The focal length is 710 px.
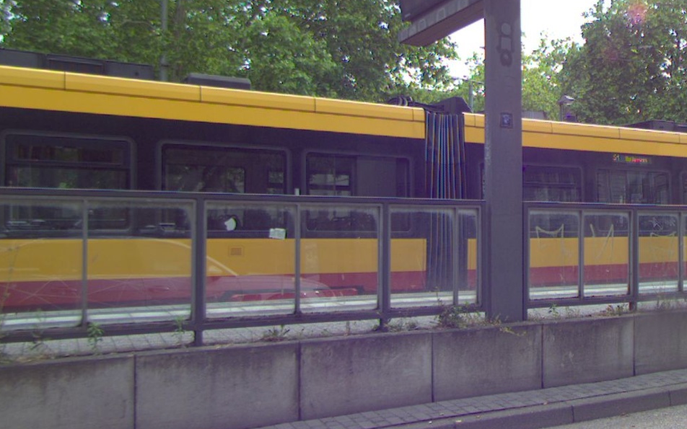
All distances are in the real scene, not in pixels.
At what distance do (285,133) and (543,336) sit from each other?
6.35 meters

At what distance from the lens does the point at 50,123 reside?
390 inches

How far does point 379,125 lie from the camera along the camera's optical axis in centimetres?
1152

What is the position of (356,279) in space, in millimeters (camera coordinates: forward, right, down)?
(11326, 226, 984)

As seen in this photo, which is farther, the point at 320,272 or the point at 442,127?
the point at 442,127

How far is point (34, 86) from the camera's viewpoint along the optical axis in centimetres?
993

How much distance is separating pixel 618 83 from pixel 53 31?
38019 mm

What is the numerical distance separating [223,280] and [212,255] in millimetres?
368

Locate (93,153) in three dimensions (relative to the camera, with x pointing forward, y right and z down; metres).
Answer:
(12.53, -3.99, -0.95)

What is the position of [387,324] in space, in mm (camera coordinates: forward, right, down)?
(5267, 331, 777)

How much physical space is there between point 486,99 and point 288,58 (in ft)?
75.0

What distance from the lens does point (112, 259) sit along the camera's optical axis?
33.2ft

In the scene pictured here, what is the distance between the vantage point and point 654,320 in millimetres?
6000

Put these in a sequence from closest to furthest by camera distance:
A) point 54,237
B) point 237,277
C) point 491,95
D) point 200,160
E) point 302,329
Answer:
point 302,329 → point 491,95 → point 54,237 → point 237,277 → point 200,160

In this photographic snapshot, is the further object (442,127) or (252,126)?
(442,127)

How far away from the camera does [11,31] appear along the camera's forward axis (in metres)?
30.2

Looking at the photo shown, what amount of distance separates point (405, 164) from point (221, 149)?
287cm

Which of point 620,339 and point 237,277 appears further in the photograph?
point 237,277

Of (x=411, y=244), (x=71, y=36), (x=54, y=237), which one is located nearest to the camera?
(x=54, y=237)

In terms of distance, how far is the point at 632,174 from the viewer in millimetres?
16564

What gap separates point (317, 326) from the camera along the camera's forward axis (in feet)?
17.3

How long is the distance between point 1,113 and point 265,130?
327 cm

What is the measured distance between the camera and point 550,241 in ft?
41.3
